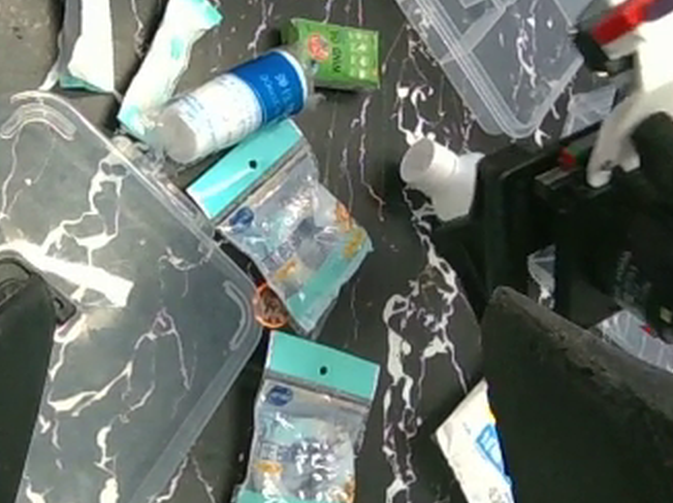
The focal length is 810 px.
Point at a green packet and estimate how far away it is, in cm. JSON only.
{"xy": [339, 52], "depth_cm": 45.1}
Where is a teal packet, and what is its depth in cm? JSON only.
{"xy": [316, 392], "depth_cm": 41.8}
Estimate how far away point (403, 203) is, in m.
0.489
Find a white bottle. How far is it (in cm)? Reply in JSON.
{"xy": [436, 170], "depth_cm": 45.9}
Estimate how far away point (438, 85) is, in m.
0.522
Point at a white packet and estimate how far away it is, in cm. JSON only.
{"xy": [467, 438], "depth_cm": 46.1}
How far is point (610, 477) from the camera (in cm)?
9.2
